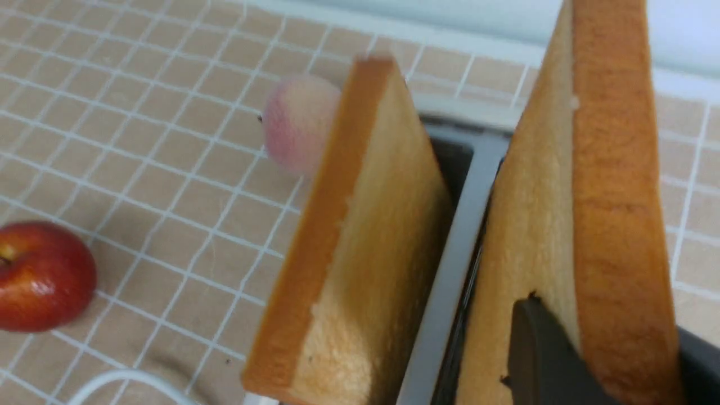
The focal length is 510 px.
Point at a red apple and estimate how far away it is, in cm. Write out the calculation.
Pixel: (48, 277)
Edge pixels: (48, 222), (48, 329)
Span in the image = 329 - 222 = 107 px
Physical span ~ 8.2 cm
Distance = focal length * physical span / span in the image = 510 * 8.2 / 107 = 39.1 cm
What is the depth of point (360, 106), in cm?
15.6
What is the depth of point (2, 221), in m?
0.473
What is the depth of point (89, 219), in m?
0.459
